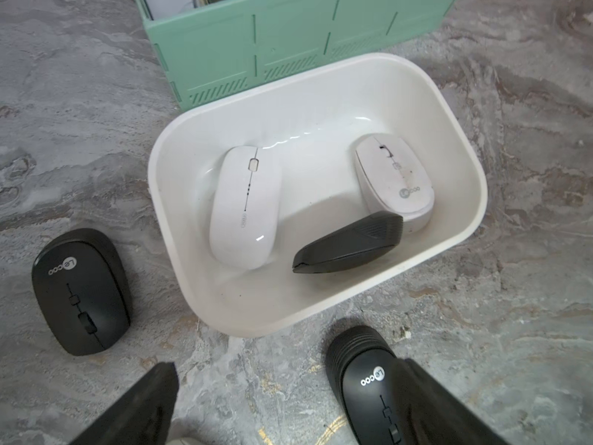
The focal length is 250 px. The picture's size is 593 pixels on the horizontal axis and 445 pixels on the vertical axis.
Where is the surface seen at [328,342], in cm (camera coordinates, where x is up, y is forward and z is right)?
(-10.2, 22.5, 2.9)

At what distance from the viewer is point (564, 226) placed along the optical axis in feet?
0.942

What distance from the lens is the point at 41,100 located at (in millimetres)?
240

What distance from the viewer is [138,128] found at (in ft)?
0.810

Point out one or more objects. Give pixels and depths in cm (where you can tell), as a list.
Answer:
- box (234, 309)
- glossy mouse (244, 208): 20.8 cm

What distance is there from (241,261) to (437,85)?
295 mm

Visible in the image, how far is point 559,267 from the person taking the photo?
0.902 feet

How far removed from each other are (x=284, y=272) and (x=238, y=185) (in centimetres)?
8.5

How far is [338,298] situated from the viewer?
0.561ft

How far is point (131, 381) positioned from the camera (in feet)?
0.649

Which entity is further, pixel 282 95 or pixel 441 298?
pixel 441 298

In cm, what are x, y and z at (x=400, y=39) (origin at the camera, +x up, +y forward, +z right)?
(20.4, 30.9, 12.3)

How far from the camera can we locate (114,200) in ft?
0.750

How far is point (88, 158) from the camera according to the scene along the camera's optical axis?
0.234m

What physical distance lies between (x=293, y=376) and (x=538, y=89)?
16.64 inches

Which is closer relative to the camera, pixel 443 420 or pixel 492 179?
pixel 443 420

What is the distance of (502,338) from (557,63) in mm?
335
